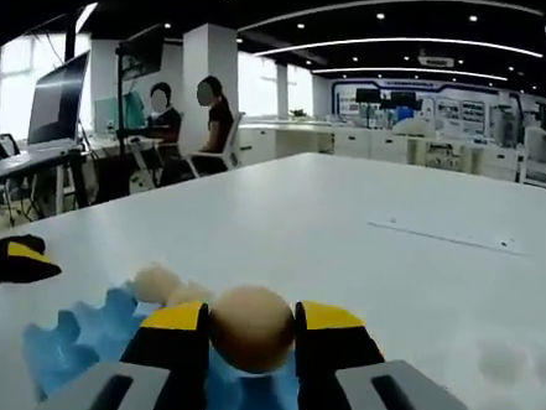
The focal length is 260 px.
Input: How far is the tan egg @ (251, 325) from me, looking through this camera?
Output: 0.3 feet.
Input: Estimate how far from the lens pixel (128, 238) is.
Output: 1.1 feet.
Input: Which of these is closer to the viewer: pixel (225, 122) or pixel (302, 77)?
Output: Pixel (225, 122).
Input: Pixel (404, 73) or pixel (29, 151): which one is farther away from the camera?
Output: Pixel (404, 73).
Input: Looking at this photo, what's the depth of pixel (234, 35)?
Output: 13.6 feet.
Input: Tell me the distance between the camera and pixel (92, 86).
Output: 11.0 feet.
